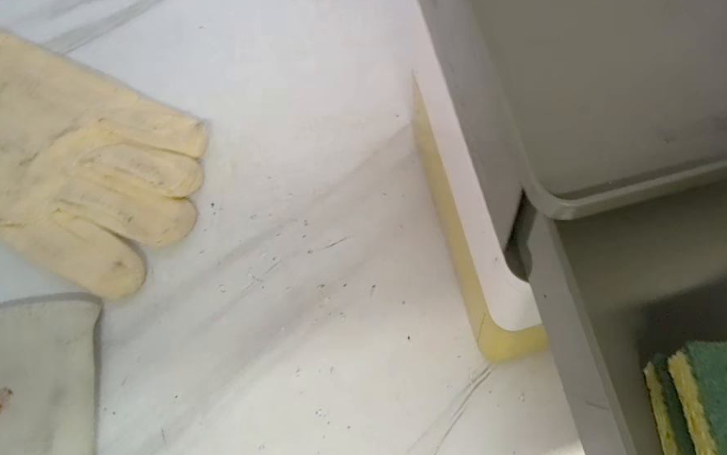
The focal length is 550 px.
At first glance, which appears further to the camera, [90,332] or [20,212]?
[20,212]

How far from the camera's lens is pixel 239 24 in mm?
517

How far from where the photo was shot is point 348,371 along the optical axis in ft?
1.246

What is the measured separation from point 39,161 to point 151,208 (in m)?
0.086

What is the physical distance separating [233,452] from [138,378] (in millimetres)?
77

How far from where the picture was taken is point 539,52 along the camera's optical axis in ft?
0.710

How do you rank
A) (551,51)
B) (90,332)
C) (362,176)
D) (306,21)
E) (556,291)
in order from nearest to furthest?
(556,291) < (551,51) < (90,332) < (362,176) < (306,21)

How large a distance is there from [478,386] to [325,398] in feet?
0.324

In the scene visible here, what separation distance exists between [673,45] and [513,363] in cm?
22.6

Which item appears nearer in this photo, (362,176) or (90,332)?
(90,332)

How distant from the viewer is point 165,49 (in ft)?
1.678

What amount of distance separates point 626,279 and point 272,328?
24.5 centimetres

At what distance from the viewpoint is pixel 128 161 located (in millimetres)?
456

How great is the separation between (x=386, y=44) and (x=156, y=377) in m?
0.296

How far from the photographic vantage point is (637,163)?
190mm

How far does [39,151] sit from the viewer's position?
0.468 metres

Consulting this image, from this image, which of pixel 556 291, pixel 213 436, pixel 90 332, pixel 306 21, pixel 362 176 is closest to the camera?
pixel 556 291

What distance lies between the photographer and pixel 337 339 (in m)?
0.390

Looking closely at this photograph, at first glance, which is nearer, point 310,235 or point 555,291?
point 555,291

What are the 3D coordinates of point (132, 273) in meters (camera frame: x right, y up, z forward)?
(-0.143, -0.028, 0.418)

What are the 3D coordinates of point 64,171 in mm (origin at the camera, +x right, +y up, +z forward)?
(-198, 36, 459)

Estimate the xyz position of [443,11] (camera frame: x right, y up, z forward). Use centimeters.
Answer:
(3.8, 9.2, 25.4)

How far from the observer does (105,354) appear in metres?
0.408
